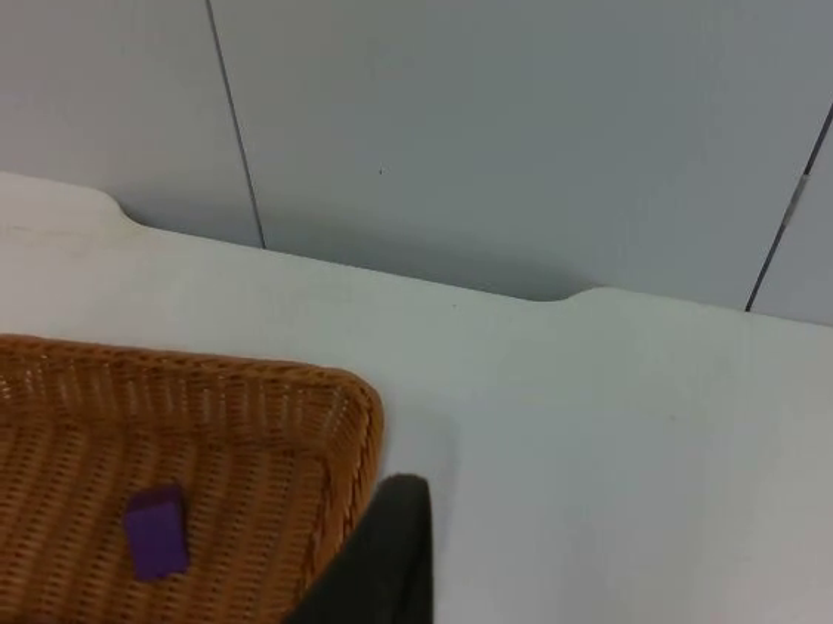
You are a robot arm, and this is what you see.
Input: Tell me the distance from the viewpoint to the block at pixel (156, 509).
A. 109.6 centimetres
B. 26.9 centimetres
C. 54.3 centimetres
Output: C
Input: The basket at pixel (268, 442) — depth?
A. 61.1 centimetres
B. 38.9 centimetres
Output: A
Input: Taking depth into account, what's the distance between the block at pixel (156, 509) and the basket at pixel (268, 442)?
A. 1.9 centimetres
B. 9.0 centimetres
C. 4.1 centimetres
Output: B
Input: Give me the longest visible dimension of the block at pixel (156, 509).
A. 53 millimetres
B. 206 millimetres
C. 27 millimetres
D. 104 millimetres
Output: A
